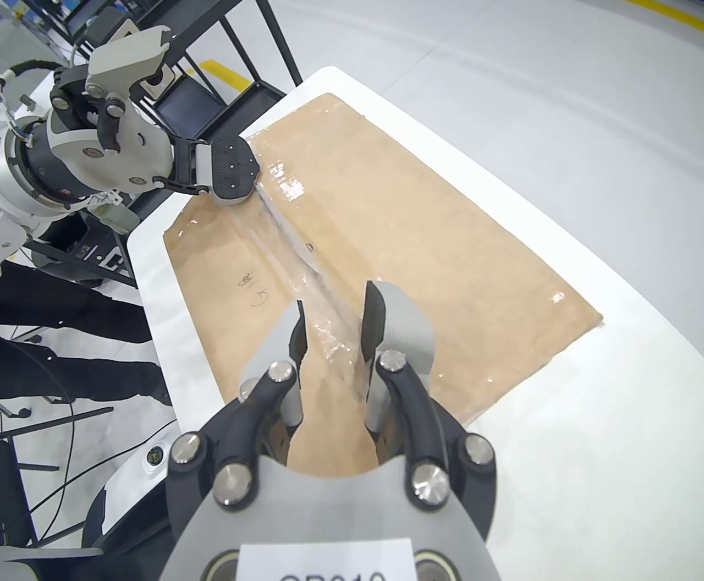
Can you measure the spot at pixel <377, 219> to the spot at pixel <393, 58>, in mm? 1649 mm
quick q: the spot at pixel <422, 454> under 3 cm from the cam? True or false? false
